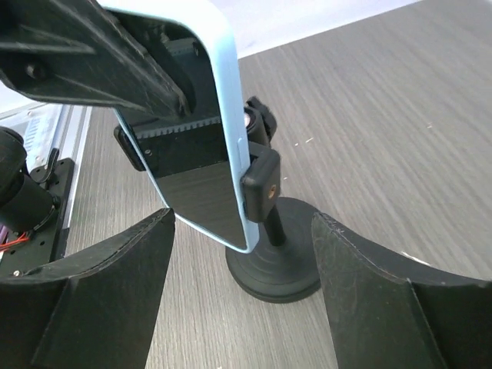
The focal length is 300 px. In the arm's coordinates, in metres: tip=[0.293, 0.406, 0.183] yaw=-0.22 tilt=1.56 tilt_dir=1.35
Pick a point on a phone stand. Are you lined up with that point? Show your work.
Phone stand: pixel (279, 273)
Spot straight below the gripper: (243, 225)
Offset right in the picture ≈ 0.007 m
Offset up in the picture ≈ 0.034 m, after correcting for the viewing angle (in raw pixels, the point is below the landing spot)
Picture right, in the arm's axes = (cos(yaw), sin(yaw)) = (cos(-0.22), sin(-0.22)) = (0.976, -0.218)
Picture up, in the arm's axes = (-sin(yaw), cos(yaw)) = (0.218, 0.976)
Move = offset right · picture right + offset up · picture up = 0.007 · (0.976, -0.218) + 0.034 · (0.218, 0.976) = (0.014, 0.032) m
Goal = tip + move = (0.293, 0.406) + (0.014, 0.032) = (0.307, 0.438) m
Distance to move = √(0.014² + 0.032²) = 0.035 m
Lined up (within 0.02 m)? 0.035 ≥ 0.02, so no
